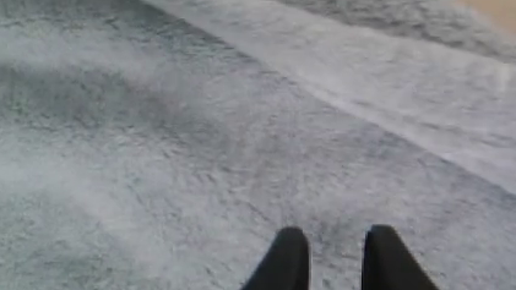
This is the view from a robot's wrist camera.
Query: Is the gap between the fingertips and the towel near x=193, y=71 smaller than 0.05 m?
Result: no
